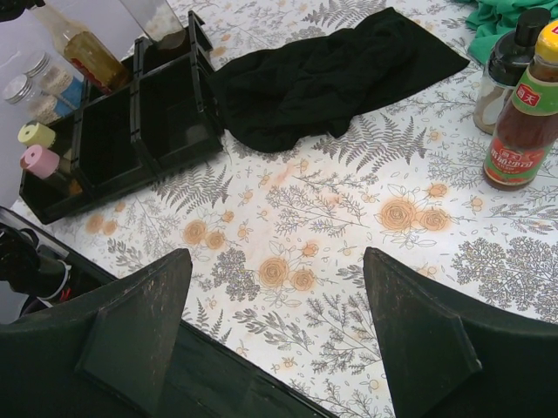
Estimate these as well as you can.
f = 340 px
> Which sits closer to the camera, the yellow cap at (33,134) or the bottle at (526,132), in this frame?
bottle
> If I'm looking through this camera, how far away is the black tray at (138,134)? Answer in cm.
52.9
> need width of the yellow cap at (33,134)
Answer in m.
0.040
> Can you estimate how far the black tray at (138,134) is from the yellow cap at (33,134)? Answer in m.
0.204
